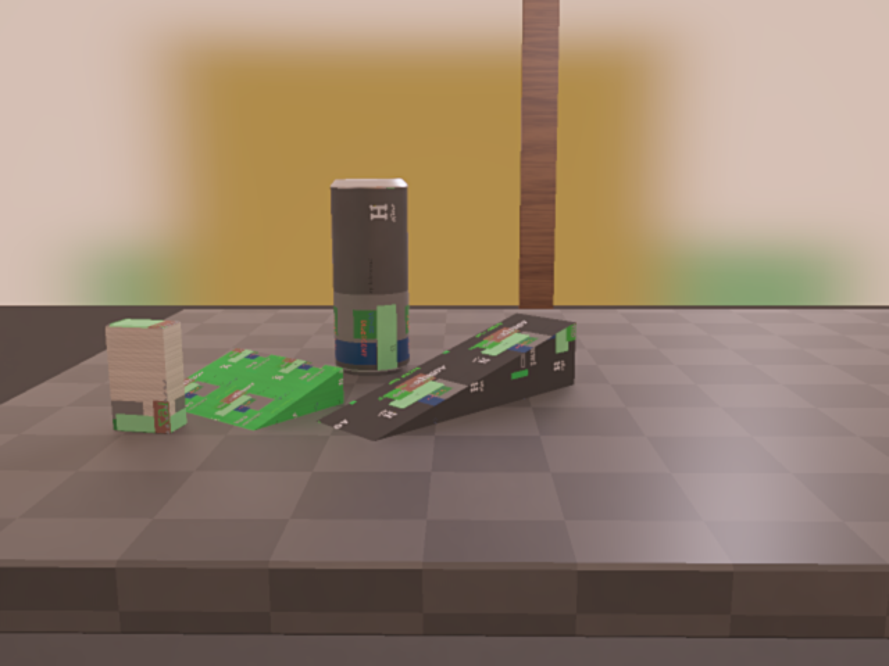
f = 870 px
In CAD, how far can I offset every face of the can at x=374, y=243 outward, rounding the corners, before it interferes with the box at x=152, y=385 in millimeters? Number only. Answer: 139
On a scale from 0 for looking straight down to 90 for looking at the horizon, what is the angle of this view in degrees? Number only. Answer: 79
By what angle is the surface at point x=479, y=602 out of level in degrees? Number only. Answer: 90
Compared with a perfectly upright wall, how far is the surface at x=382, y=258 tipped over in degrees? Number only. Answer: 0
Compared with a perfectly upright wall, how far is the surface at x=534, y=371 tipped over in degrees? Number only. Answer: 0
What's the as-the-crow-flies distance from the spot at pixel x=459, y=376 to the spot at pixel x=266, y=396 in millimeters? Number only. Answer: 115
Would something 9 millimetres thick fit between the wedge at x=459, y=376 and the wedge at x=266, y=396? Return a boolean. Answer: true
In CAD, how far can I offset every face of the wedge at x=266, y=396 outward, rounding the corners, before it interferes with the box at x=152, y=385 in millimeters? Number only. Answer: 16
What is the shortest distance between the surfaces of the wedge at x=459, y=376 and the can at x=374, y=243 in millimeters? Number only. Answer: 52
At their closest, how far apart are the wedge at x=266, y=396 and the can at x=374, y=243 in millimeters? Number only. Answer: 52
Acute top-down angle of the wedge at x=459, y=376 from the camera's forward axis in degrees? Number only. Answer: 46
